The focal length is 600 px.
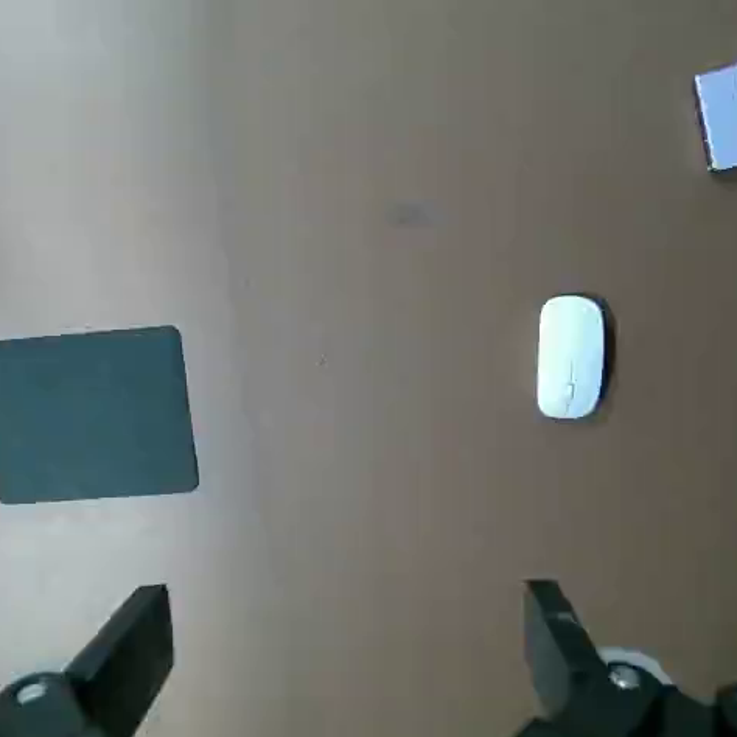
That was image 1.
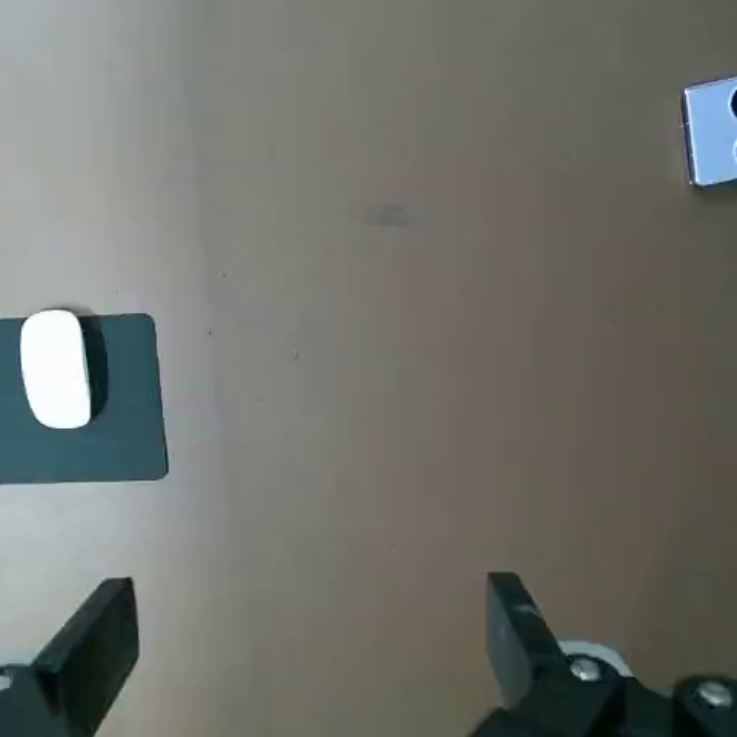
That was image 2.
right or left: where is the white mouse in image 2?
Left
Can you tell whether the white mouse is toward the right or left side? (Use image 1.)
Right
